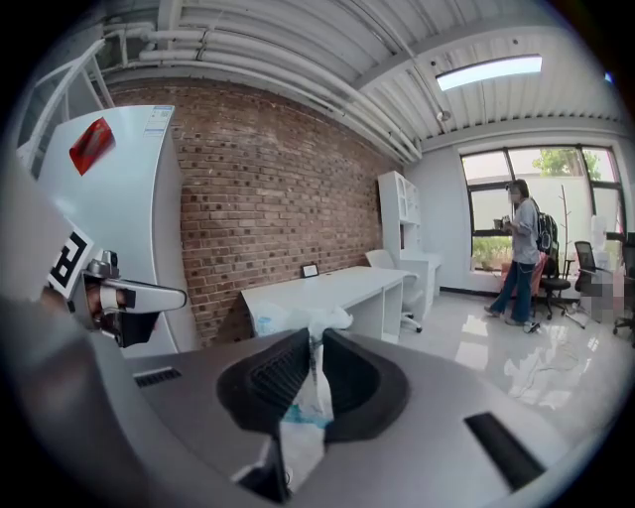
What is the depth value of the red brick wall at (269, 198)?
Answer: 1067 millimetres from the camera.
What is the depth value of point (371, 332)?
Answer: 1144 millimetres from the camera.
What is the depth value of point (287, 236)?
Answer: 1173 millimetres from the camera.
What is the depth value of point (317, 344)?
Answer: 104 millimetres from the camera.
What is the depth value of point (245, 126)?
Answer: 891 millimetres from the camera.
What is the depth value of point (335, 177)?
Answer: 1462 millimetres from the camera.
